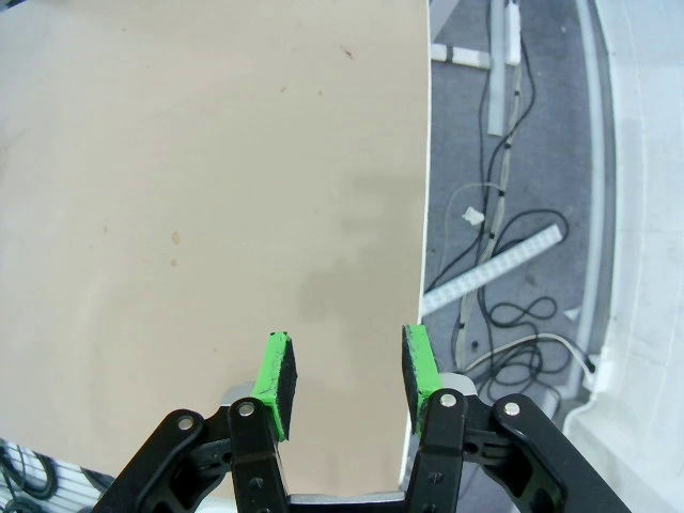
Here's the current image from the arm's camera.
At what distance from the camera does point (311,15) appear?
Seen from the camera, point (311,15) lies at a depth of 30.5 cm.
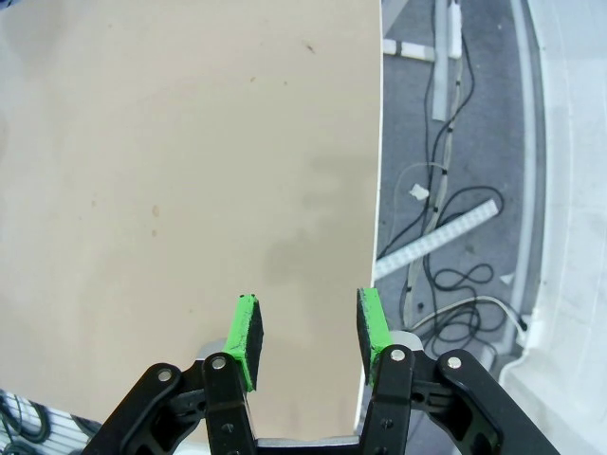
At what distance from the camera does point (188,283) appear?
Seen from the camera, point (188,283) lies at a depth of 33.6 cm.
